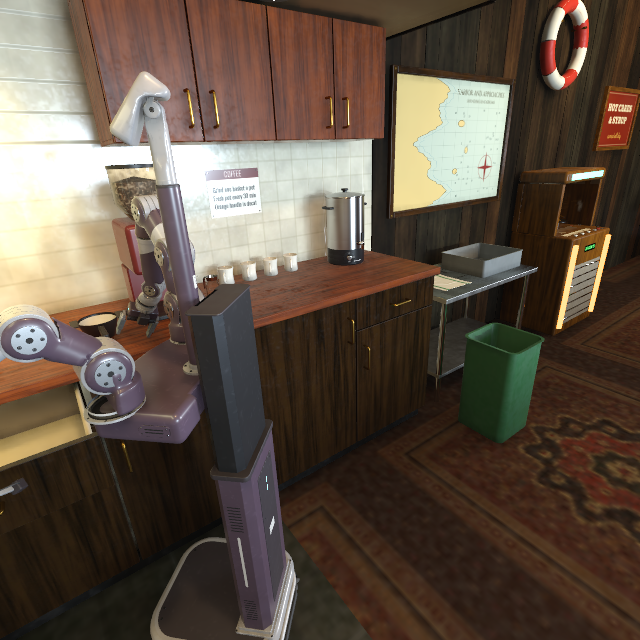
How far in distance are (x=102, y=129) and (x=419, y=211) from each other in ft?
6.941

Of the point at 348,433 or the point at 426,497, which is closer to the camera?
the point at 426,497

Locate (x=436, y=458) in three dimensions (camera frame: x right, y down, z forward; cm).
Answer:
(68.3, 81.2, 230.2)

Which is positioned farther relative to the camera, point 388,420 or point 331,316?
point 388,420

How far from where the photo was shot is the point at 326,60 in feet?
6.150

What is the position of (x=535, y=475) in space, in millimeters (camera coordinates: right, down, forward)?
(1181, 852, 2152)

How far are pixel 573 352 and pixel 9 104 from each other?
13.271ft

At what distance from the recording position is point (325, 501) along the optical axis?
6.723 ft

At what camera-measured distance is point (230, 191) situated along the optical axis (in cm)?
210.8

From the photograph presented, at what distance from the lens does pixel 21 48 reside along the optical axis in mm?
1486

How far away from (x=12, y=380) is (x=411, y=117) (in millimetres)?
2645

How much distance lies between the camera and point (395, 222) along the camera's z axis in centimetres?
289.0

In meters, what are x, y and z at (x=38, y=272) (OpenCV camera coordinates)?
(-1.232, -0.208, 1.719)

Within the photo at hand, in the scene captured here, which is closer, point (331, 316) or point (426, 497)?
point (331, 316)

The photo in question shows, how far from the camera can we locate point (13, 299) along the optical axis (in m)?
1.695

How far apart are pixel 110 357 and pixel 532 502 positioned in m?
2.093

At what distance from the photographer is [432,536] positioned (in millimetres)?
1837

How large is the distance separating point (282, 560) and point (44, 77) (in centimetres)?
204.7

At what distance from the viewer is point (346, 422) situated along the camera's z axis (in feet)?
7.181

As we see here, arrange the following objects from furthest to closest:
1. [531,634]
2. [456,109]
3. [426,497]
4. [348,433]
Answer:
[456,109], [348,433], [426,497], [531,634]

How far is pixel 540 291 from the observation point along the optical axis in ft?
12.109

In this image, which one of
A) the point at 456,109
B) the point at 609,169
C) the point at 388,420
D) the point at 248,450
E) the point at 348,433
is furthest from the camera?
the point at 609,169

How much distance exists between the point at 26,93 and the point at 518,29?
3.385 metres
